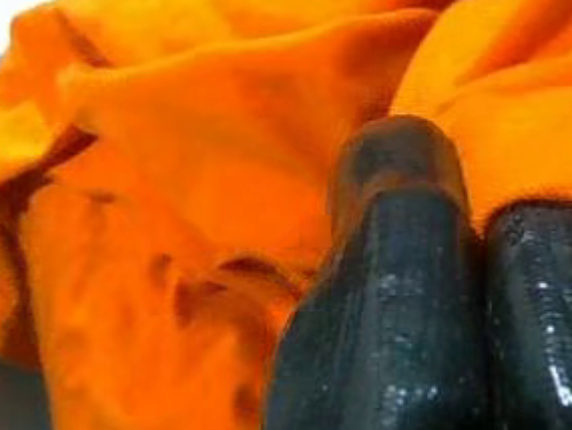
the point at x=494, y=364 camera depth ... 6cm.
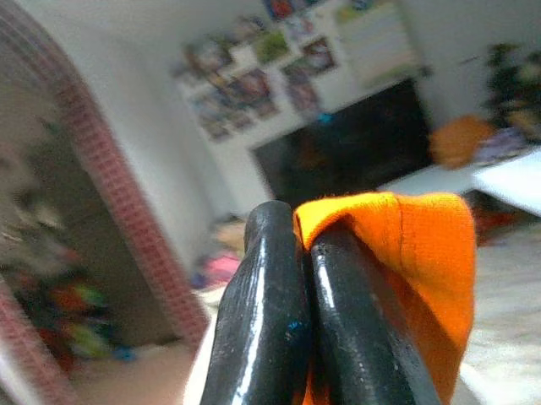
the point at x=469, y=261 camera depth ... 8cm.
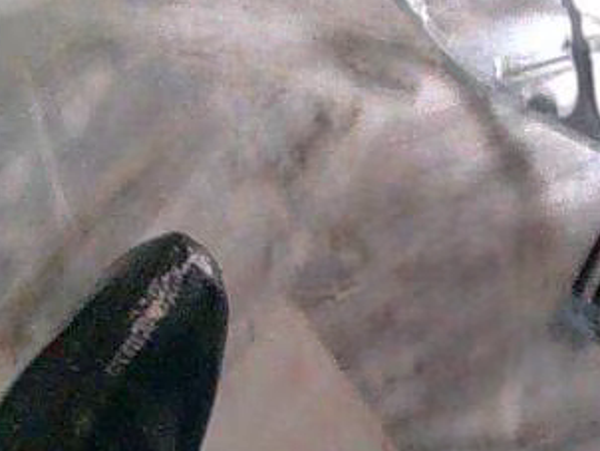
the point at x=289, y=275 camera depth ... 111cm.
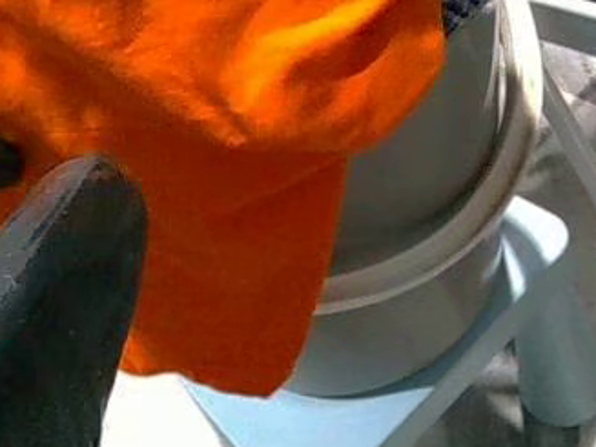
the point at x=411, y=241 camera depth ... 36cm.
